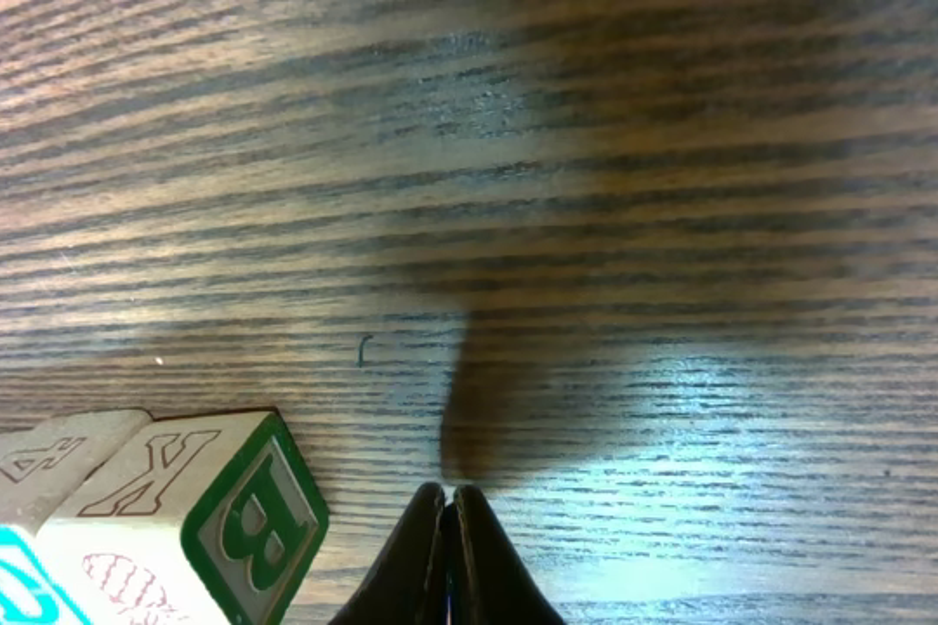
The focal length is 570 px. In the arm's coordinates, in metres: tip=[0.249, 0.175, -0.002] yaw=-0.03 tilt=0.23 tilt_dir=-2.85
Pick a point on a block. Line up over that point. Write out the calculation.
Block: pixel (183, 537)
Where the gripper would land: (455, 483)
Offset right in the image: about -0.034 m
Offset up in the image: about 0.009 m, ignoring height (the point only appears below the landing spot because of the viewpoint)
Image right, in the arm's axes = (cos(yaw), sin(yaw)) = (cos(-0.03), sin(-0.03)) = (1.000, -0.030)
Image up, in the arm's axes = (-sin(yaw), cos(yaw)) = (0.030, 1.000)
Move = offset right * image right + offset up * image up = -0.034 * (1.000, -0.030) + 0.009 * (0.030, 1.000) = (-0.034, 0.010) m
Target = tip + move = (0.249, 0.175) + (-0.034, 0.010) = (0.215, 0.185) m
Length of the move = sqrt((-0.034)^2 + 0.010^2) = 0.035 m
Lined up to begin with (within 0.02 m)? 0.035 >= 0.02, so no
